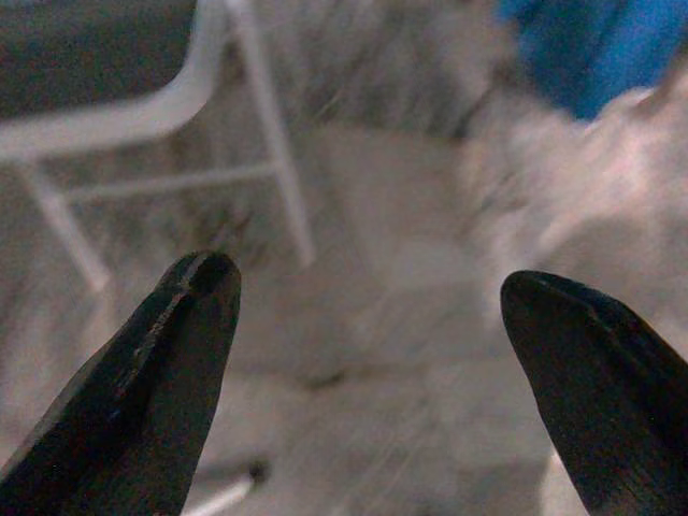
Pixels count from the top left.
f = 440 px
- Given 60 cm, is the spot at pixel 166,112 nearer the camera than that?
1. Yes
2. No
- 1
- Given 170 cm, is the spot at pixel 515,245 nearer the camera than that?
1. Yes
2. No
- 1
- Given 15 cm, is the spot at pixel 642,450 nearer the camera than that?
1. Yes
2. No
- 1
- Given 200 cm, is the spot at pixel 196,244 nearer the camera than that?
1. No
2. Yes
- 2
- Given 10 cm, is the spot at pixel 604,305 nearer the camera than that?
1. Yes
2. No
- 1
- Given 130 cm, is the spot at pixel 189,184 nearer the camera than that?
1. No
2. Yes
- 2
